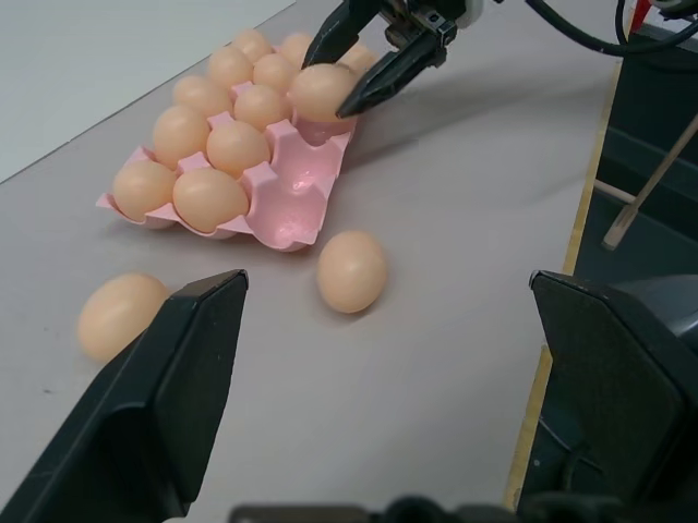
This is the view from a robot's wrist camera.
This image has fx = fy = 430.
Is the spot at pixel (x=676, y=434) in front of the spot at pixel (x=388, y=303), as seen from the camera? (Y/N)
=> Y
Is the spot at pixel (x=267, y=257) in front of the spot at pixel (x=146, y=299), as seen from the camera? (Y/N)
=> N
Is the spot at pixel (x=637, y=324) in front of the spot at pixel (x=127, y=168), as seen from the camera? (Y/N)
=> Y
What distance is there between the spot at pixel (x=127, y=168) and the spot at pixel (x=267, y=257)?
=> approximately 9.7 cm
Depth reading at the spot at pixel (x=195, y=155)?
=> approximately 27.4 cm
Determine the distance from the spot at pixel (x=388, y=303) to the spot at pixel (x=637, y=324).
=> approximately 17.4 cm
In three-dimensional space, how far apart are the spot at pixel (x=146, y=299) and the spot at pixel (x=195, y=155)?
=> approximately 10.8 cm
